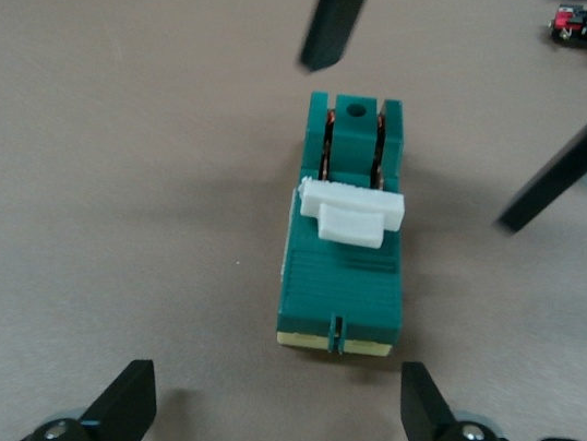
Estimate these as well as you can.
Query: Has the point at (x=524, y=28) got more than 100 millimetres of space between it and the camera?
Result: yes
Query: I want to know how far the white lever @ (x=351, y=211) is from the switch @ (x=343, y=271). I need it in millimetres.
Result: Measured point to point, the white lever @ (x=351, y=211) and the switch @ (x=343, y=271) are 22 millimetres apart.
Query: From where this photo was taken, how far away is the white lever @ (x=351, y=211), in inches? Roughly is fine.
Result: The z-distance from the camera to the white lever @ (x=351, y=211) is 6 inches.
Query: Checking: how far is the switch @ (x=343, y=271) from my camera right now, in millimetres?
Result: From the viewpoint of this photo, the switch @ (x=343, y=271) is 154 millimetres away.
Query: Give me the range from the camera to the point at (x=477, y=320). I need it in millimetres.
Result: Looking through the camera, the point at (x=477, y=320) is about 176 millimetres away.
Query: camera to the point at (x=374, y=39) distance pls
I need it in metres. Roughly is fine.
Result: The camera sees the point at (x=374, y=39) at a depth of 0.30 metres.
